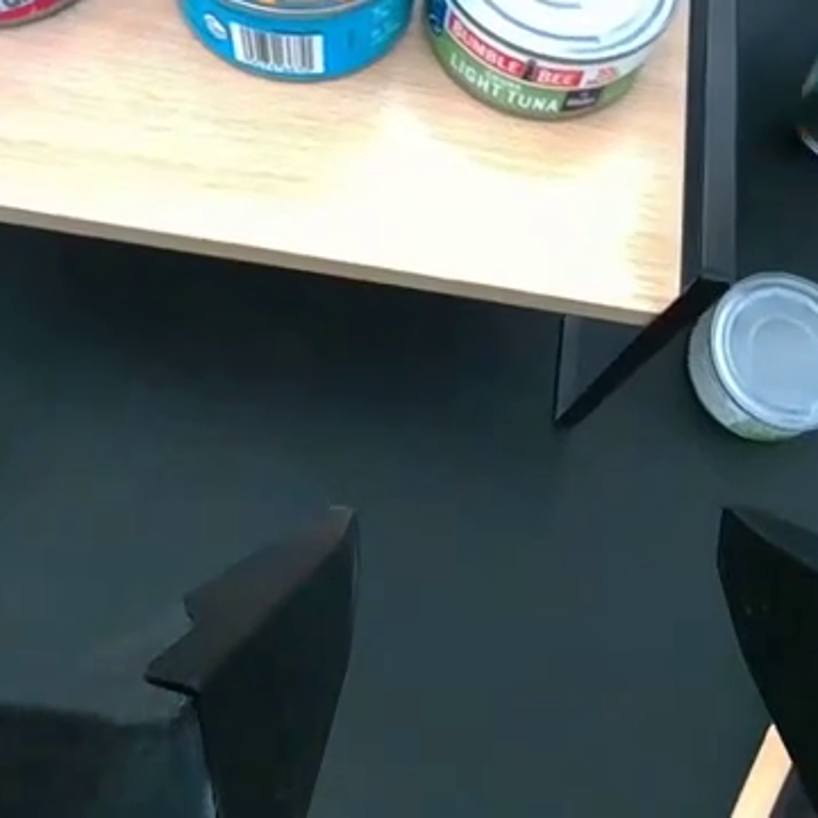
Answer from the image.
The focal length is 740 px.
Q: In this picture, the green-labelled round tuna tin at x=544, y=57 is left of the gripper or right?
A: right
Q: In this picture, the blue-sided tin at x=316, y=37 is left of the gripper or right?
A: left
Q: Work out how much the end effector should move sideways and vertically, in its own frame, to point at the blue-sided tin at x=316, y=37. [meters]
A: left: 0.057 m, then up: 0.089 m
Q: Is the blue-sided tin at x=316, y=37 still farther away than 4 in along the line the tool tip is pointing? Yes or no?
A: yes
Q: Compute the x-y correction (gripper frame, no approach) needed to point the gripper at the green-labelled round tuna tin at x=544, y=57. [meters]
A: right: 0.015 m, then up: 0.083 m
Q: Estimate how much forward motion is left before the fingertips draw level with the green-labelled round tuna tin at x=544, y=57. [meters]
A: 0.159 m
